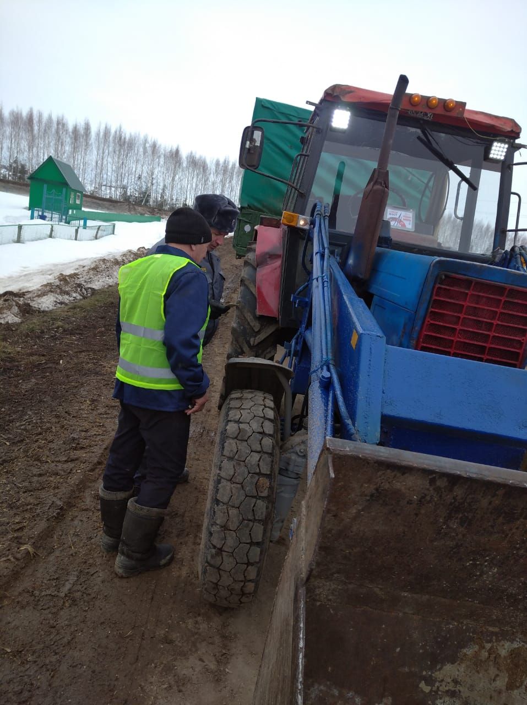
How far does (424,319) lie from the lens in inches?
86.4

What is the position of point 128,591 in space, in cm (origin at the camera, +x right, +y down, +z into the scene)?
(-69, 123, 246)

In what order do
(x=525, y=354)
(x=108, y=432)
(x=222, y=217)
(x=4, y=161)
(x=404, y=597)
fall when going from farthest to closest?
(x=4, y=161) > (x=108, y=432) > (x=222, y=217) > (x=525, y=354) > (x=404, y=597)

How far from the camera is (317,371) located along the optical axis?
2.17 m

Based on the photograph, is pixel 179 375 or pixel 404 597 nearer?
pixel 404 597

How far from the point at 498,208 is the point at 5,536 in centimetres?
399

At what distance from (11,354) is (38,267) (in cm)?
665

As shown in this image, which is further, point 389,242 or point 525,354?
point 389,242

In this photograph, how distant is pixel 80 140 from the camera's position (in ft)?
231

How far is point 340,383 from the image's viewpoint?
2.04 metres

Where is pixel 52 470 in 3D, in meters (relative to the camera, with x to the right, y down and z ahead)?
(-1.44, 0.80, 3.25)

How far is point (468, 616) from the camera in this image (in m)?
1.40

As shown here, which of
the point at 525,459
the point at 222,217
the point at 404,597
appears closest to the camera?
the point at 404,597

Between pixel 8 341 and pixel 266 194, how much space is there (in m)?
5.22

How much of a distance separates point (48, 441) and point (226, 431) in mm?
1936

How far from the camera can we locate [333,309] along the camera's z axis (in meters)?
2.64

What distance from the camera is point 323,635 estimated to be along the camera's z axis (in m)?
1.38

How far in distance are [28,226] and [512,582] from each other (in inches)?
630

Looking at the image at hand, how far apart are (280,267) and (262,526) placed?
2385 mm

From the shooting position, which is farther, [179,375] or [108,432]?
[108,432]

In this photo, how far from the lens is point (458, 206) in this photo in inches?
145

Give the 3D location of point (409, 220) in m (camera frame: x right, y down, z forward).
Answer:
(1.12, -1.02, 3.67)

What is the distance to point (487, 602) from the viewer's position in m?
1.37
